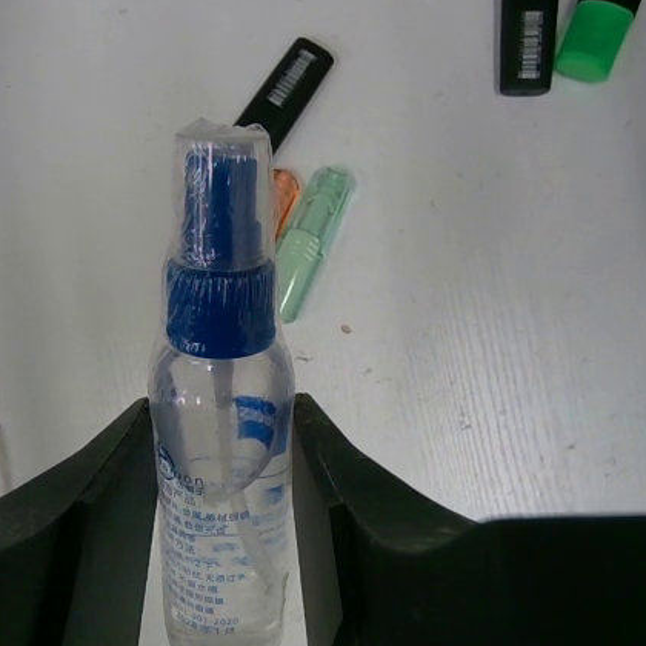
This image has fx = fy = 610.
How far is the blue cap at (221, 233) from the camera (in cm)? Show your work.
Physical span ≈ 4.3 cm
Opposite edges: (221, 126), (221, 357)
Apparent span = 357 - 126 = 231 px
Depth = focal length · physical span / apparent span = 610 · 4.3 / 231 = 11.4 cm
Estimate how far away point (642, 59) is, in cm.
29.7
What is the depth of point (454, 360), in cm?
31.1
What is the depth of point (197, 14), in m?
0.334
